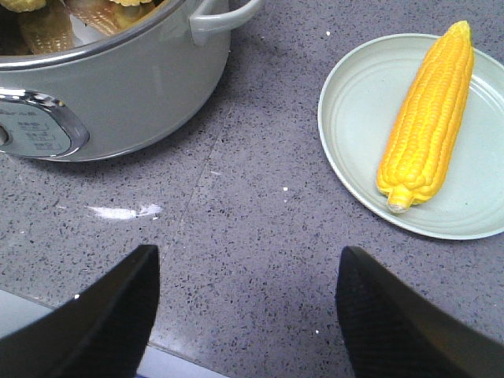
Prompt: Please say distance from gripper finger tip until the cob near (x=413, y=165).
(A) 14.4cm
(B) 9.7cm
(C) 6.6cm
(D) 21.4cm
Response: D

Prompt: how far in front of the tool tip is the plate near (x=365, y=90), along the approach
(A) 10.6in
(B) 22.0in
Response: A

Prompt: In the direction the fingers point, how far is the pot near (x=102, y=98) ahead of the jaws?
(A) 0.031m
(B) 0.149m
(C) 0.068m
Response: B

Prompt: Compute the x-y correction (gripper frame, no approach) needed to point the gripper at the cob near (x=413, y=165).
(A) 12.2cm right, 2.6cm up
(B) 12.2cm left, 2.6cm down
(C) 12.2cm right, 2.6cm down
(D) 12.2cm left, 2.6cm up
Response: C

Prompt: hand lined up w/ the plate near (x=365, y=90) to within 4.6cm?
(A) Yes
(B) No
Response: B

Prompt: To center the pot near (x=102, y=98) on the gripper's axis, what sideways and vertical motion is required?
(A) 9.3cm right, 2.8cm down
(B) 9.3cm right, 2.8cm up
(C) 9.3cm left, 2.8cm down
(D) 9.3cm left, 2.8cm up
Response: D

